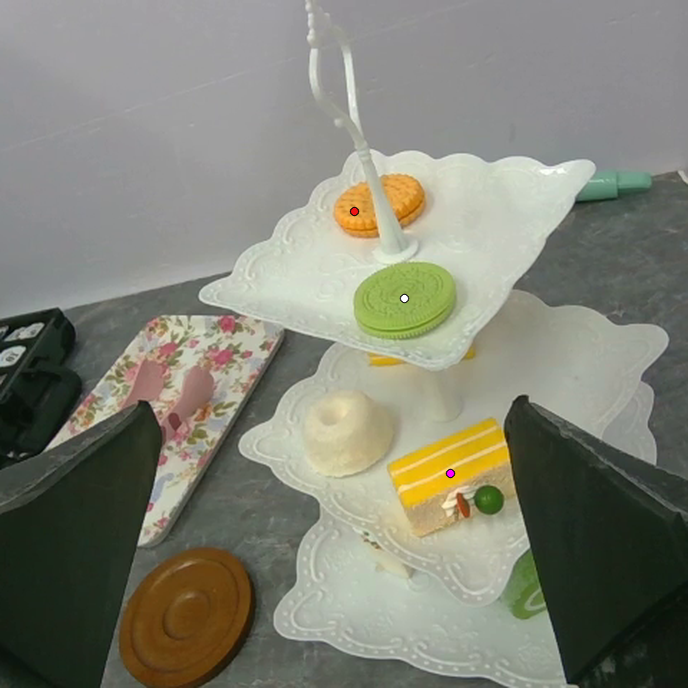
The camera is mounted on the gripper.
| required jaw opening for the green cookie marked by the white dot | 4.5 cm |
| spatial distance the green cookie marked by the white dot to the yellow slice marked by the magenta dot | 10.3 cm |
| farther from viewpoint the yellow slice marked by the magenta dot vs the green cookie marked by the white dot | the yellow slice |
